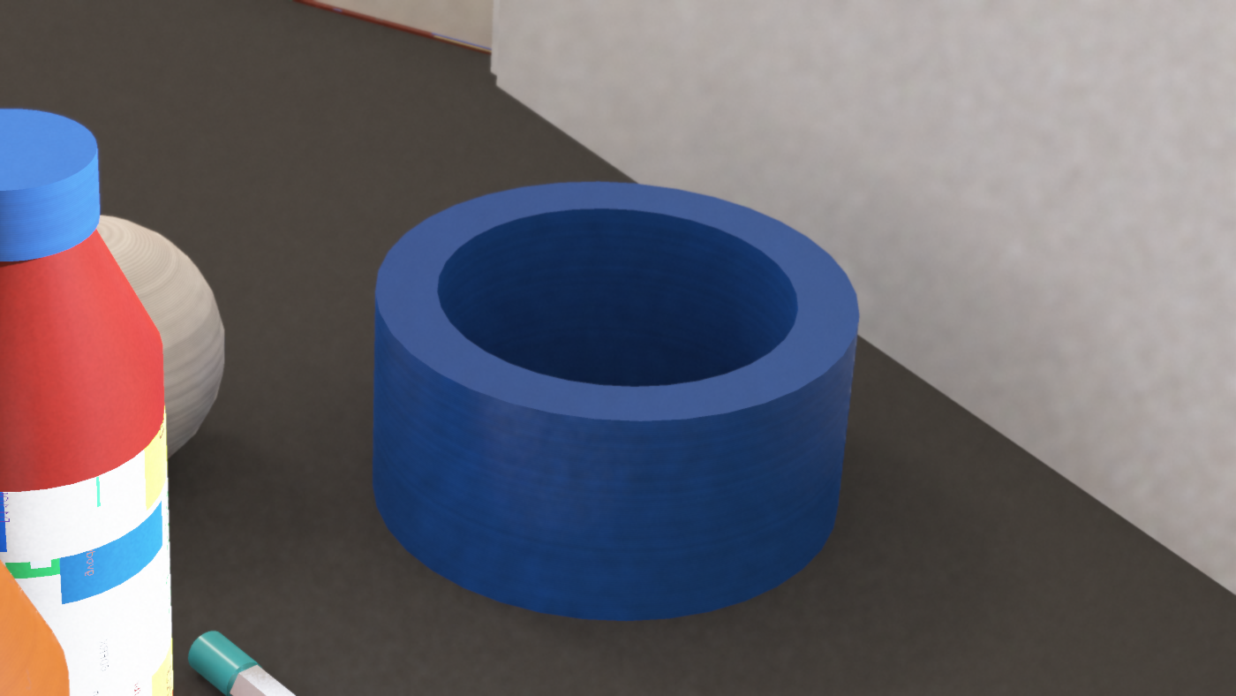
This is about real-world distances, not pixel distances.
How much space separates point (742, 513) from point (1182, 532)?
10.1 cm

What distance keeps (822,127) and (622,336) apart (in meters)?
0.074

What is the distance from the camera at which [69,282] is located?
479 millimetres

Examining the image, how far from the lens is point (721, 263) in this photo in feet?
2.097

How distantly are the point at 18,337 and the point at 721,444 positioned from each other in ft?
0.511

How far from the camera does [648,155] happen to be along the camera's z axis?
75.1cm

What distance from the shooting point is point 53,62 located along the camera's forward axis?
801mm

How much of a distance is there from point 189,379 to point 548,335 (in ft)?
0.301

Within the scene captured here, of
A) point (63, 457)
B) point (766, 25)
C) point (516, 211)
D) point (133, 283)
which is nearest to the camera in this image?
point (63, 457)

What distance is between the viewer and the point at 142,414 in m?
0.492

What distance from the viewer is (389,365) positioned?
594 millimetres

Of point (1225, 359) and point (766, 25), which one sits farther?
point (766, 25)

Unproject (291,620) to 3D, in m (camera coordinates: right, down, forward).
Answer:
(-0.066, 0.055, 0.583)

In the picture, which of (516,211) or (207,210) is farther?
(207,210)

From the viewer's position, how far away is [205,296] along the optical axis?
0.609m

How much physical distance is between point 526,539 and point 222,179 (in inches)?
7.93

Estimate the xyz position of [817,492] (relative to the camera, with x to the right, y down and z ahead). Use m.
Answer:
(0.042, 0.030, 0.603)

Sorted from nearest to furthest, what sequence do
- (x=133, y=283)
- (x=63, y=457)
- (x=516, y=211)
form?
(x=63, y=457), (x=133, y=283), (x=516, y=211)

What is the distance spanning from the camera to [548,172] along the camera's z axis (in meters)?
0.760

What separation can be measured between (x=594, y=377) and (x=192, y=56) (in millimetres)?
205

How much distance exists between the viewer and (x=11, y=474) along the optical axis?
0.481 metres

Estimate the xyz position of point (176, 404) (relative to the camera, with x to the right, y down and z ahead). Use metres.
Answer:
(-0.091, 0.012, 0.599)

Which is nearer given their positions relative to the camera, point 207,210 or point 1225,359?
point 1225,359
